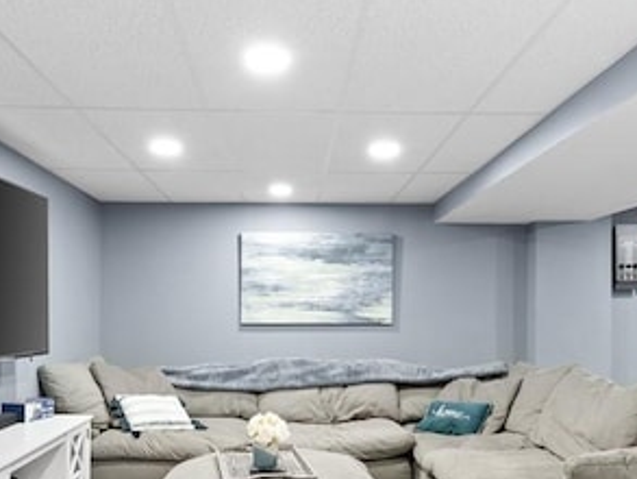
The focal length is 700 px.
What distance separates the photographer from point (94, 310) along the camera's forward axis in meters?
5.97

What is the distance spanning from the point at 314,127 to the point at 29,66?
144cm

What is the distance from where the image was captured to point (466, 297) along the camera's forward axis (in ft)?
20.7

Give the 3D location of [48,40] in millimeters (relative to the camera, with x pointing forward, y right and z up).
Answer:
(2671, -991, 718)

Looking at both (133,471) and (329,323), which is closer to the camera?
(133,471)

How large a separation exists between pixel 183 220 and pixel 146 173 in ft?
4.29

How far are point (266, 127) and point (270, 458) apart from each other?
1.72 meters

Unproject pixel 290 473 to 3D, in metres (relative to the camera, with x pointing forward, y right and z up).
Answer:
(3.27, -0.14, -1.13)

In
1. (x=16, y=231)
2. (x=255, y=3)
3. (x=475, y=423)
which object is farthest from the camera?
(x=475, y=423)

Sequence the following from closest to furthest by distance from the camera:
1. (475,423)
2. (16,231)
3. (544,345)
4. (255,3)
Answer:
(255,3), (16,231), (475,423), (544,345)

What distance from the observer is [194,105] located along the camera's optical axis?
3424 mm

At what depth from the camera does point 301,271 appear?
6218 millimetres

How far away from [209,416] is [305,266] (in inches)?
62.6

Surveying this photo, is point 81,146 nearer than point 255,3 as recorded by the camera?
No

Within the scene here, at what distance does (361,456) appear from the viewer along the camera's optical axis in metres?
4.62

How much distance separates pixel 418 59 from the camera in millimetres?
2844

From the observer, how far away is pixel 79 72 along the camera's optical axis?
3.01 metres

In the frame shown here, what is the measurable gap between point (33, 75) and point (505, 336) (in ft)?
15.2

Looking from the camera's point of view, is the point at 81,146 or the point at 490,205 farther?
the point at 490,205

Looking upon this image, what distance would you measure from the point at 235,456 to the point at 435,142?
211cm

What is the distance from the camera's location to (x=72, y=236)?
17.9 ft

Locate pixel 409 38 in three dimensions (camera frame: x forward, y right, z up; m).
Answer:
(2.63, 0.33, 0.71)

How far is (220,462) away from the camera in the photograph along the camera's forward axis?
349cm
